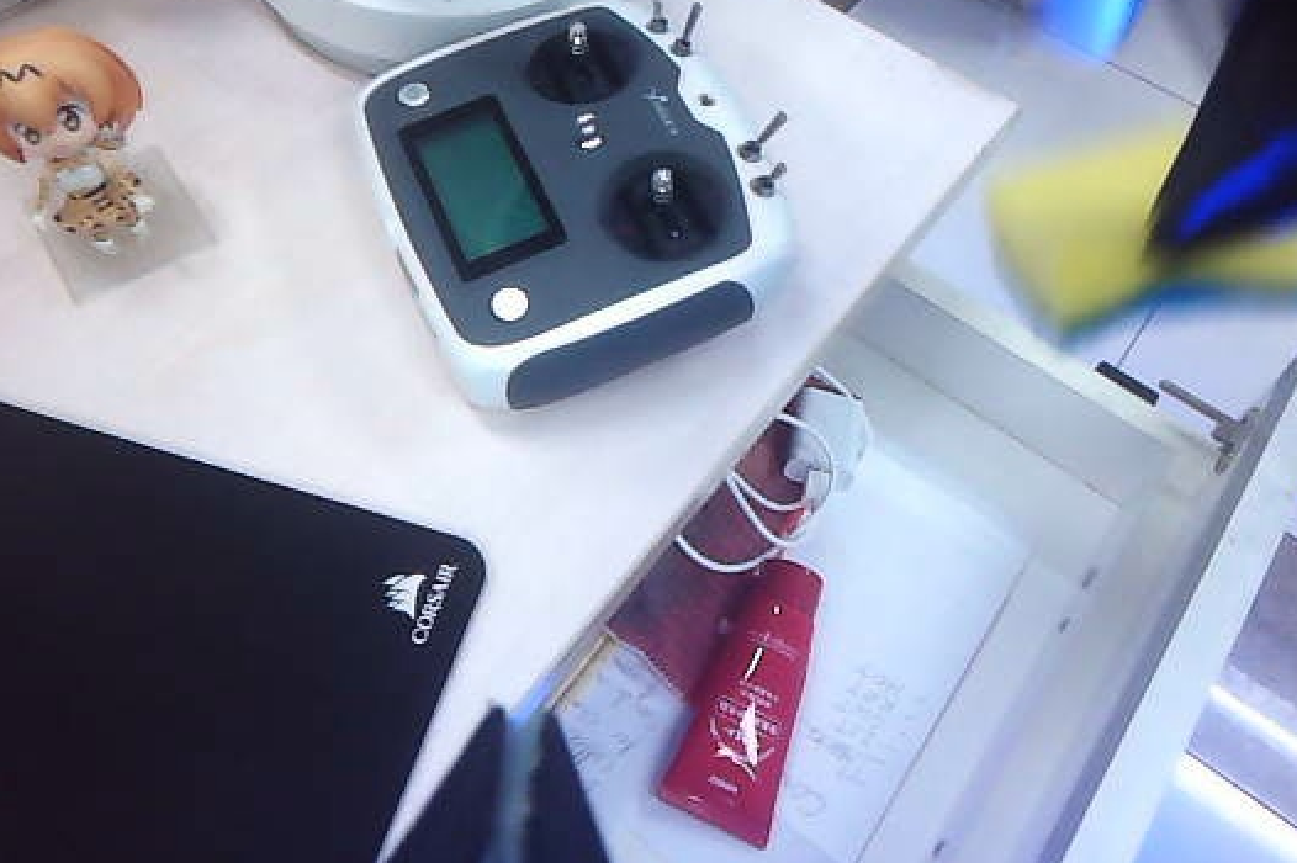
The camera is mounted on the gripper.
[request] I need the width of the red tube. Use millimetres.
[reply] 46 mm
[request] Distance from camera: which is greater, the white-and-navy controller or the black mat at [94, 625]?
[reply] The white-and-navy controller
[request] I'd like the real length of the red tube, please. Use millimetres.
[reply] 124 mm
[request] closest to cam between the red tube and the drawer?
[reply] The drawer
